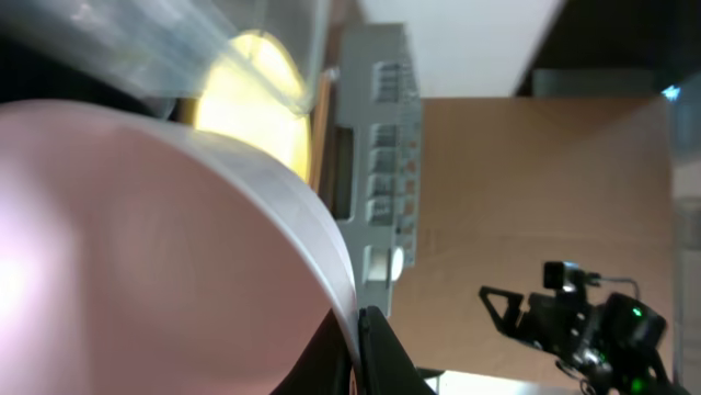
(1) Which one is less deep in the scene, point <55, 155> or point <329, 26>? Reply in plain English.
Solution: The closer one is point <55, 155>.
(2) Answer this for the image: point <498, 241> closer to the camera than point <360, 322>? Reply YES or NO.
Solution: NO.
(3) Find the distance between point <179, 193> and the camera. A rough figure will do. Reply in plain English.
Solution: Approximately 11cm.
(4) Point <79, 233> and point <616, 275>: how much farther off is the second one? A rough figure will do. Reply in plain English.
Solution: 85cm behind.
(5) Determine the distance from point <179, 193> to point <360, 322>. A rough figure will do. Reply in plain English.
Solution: Around 7cm, point to point.
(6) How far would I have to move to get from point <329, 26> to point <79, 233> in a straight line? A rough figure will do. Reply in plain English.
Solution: They're about 47cm apart.
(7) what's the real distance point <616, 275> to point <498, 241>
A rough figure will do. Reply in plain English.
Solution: 31cm
